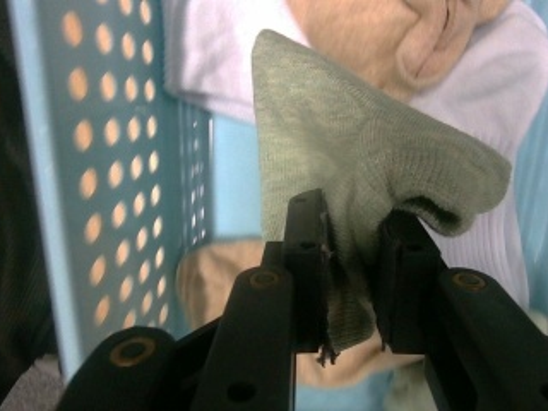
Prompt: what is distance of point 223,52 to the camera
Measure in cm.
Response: 16.0

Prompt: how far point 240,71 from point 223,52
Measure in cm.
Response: 1.0

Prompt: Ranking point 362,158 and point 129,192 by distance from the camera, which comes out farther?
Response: point 129,192

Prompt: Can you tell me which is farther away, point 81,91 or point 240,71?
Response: point 240,71

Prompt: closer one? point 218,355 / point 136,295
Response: point 218,355

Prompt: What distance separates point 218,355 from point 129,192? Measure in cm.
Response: 10.7

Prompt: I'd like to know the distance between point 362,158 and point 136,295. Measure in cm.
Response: 11.4

